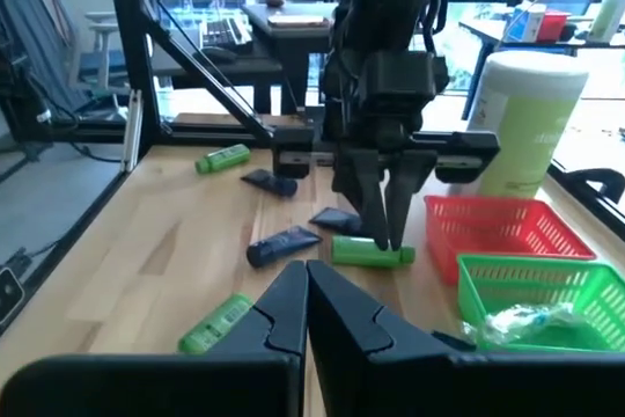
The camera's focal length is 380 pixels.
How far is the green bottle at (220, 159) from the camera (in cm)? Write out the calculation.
Physical size: about 10.3 cm
Edges: (195, 168), (249, 150)
Size in the image = sqrt((249 - 195)^2 + (168 - 150)^2) = 57 px
Depth = focal length * physical size / size in the image = 380 * 10.3 / 57 = 68.7 cm
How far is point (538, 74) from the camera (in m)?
0.399
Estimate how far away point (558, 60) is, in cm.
42.7
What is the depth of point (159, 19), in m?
0.616
